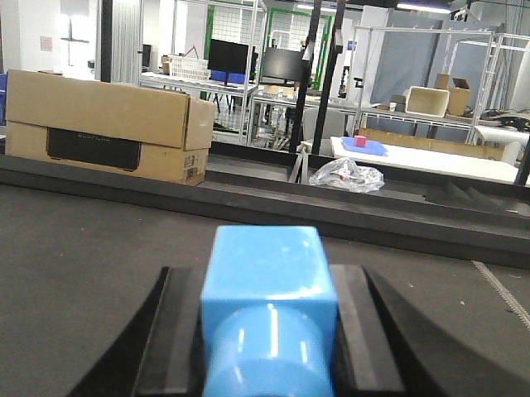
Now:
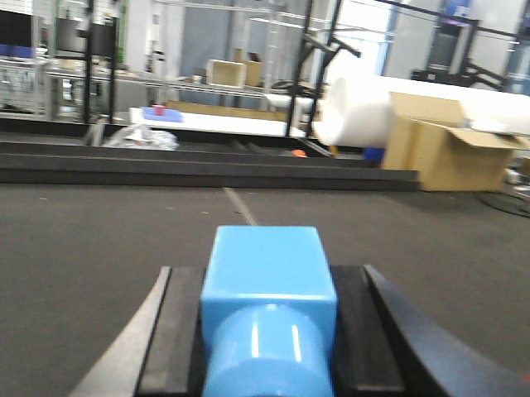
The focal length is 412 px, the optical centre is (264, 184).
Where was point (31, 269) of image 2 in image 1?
[79, 302]
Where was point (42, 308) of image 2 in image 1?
[88, 356]
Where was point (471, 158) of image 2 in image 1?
out of view
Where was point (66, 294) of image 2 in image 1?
hidden
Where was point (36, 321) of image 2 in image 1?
[79, 375]
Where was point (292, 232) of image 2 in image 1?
moved
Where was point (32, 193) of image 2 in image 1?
[87, 207]
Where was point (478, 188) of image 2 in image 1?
out of view
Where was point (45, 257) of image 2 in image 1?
[95, 287]
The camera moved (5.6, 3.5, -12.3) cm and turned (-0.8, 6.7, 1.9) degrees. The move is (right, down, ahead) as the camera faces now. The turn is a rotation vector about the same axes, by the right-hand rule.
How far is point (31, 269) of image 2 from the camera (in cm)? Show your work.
In image 1: (79, 302)
Lens distortion: small
Without the rotation = (79, 302) rotated by (0.8, -6.7, -1.9) degrees = (23, 310)
Parallax in y = 310 − 269 = 41 px
Pixels from centre = 310 − 184 = 126 px
Depth = (focal length × move down − pixels from centre × move ahead) ÷ parallax = (412 × 3.5 − 126 × (-12.3)) ÷ 41 = (1442 − (-1549.8)) ÷ 41 = 2991.8 ÷ 41 = 73.0 cm
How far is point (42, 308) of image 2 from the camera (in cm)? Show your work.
In image 1: (88, 356)
Lens distortion: small
Without the rotation = (88, 356) rotated by (0.8, -6.7, -1.9) degrees = (35, 366)
Parallax in y = 366 − 308 = 58 px
Pixels from centre = 366 − 184 = 182 px
Depth = (focal length × move down − pixels from centre × move ahead) ÷ parallax = (412 × 3.5 − 182 × (-12.3)) ÷ 58 = (1442 − (-2238.6)) ÷ 58 = 3680.6 ÷ 58 = 63.5 cm
